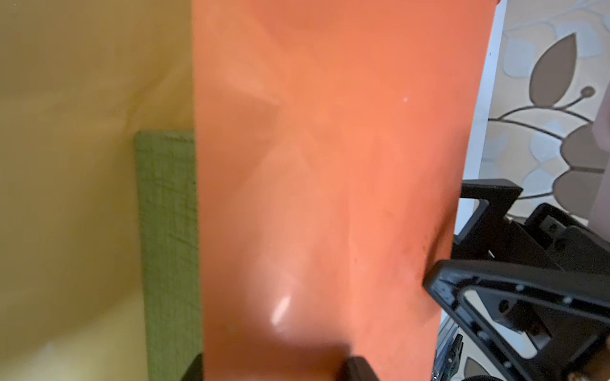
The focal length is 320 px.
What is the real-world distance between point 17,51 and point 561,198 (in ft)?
2.39

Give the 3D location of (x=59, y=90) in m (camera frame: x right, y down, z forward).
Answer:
(-0.070, -0.027, 0.086)

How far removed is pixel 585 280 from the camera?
0.15 meters

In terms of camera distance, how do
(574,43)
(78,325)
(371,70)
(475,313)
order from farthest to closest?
(574,43) → (475,313) → (78,325) → (371,70)

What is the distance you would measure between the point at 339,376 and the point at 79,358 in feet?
0.28

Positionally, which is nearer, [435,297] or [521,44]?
[435,297]

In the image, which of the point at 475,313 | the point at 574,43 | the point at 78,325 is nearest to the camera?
the point at 78,325

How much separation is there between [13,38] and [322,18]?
0.262 ft

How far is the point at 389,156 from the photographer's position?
0.09m

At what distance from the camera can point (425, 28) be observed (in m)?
0.09

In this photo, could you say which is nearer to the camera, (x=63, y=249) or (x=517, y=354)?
(x=63, y=249)

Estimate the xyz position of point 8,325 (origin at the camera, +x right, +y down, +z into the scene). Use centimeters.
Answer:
(-8.5, 3.6, 8.5)

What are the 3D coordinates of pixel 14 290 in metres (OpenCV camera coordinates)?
(-0.083, 0.027, 0.085)

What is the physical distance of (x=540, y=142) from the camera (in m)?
0.60

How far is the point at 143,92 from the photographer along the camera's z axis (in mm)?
105

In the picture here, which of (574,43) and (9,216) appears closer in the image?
(9,216)

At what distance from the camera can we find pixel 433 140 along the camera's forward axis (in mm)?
116

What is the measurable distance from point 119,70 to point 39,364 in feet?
0.29

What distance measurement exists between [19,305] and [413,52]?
0.424ft

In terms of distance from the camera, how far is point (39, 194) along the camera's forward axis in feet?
0.28

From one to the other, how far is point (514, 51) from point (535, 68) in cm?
4.3

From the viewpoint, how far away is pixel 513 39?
0.60 m

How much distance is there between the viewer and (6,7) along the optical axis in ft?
0.25
